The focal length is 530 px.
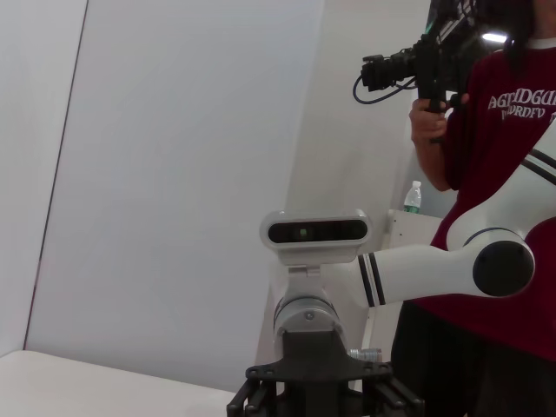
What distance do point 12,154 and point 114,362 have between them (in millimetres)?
406

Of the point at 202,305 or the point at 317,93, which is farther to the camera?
the point at 317,93

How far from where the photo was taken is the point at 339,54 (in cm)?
195.1

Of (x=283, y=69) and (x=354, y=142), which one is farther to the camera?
(x=354, y=142)

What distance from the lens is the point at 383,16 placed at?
1936 mm

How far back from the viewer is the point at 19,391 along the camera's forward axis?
751 mm

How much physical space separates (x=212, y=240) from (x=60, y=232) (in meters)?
0.26

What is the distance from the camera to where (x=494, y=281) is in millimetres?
649

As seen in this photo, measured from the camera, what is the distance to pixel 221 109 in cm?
92.8

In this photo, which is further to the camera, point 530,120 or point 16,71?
point 530,120

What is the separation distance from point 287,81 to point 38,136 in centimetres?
41.9

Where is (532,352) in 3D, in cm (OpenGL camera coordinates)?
(48.2, -26.1, -99.1)

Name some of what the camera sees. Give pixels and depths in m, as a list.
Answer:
- dark red shirt (476, 170): 1.105 m

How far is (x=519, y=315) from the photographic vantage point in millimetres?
1001

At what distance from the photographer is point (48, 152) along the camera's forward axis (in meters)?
0.88

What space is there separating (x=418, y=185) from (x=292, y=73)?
1.45m

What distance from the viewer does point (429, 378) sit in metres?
1.16

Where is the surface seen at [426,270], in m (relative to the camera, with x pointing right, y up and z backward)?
(0.194, -0.075, -0.672)
